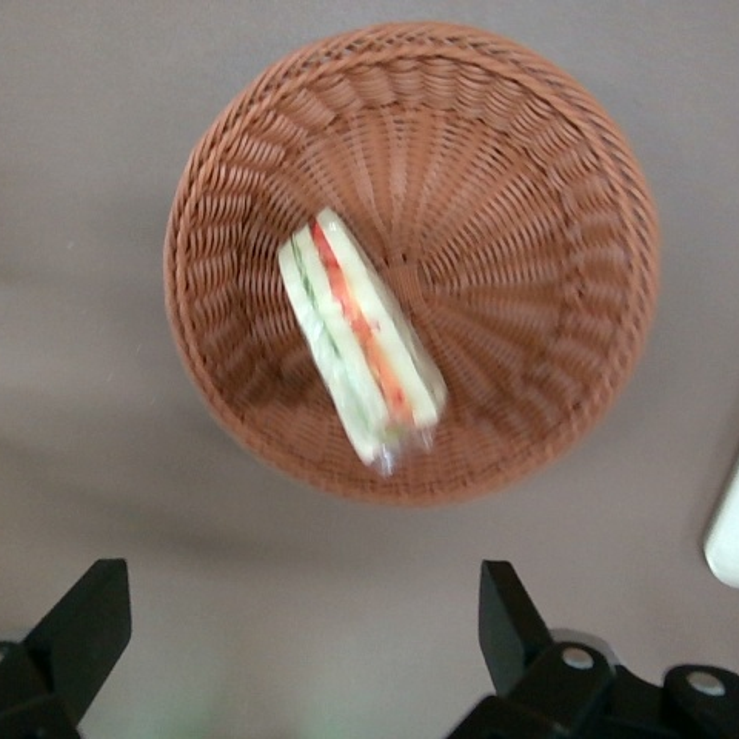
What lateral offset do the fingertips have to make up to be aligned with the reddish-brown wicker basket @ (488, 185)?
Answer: Right by 98 millimetres
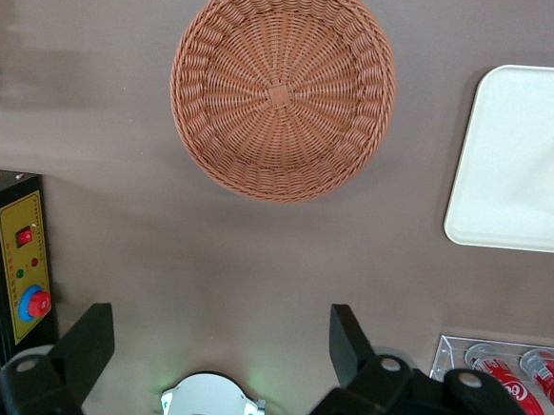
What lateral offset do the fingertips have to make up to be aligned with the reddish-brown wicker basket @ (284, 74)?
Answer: Right by 59 millimetres
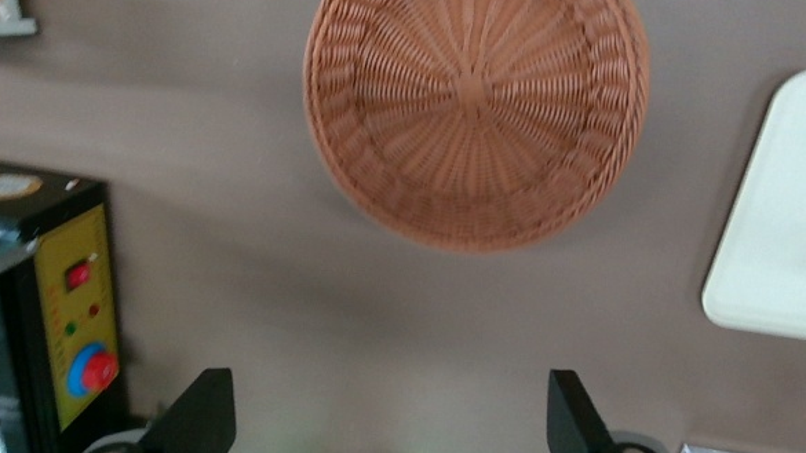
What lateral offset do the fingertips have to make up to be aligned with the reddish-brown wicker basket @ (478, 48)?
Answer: Right by 54 millimetres
